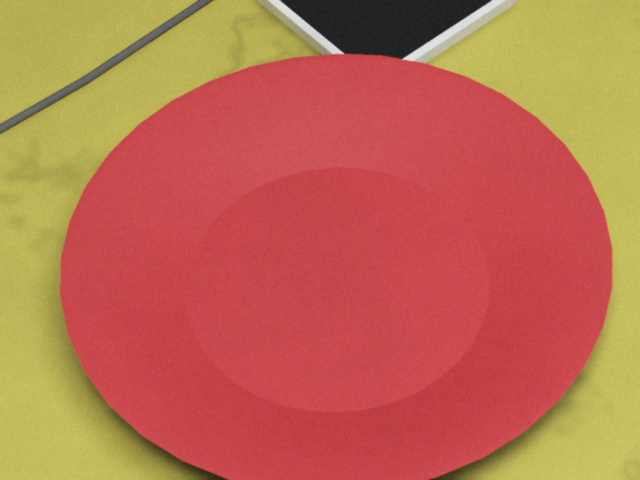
[request] From this vantage point, how far off is the spot at column 387, row 446 (centimetres)? Just the number.
[reply] 51.5
[request] Camera distance of the plate @ column 336, row 271 (centimetres)? Just the number.
[reply] 56.6
[request] Depth estimate for the spot at column 413, row 228, please. I need it in centimetres. Just the number.
[reply] 57.5
[request] Say the depth of the spot at column 361, row 430. I need it in centimetres. Just the number.
[reply] 52.4
[request] From the camera, how far is the spot at column 230, row 111 (centimetres)? Just the number.
[reply] 59.4
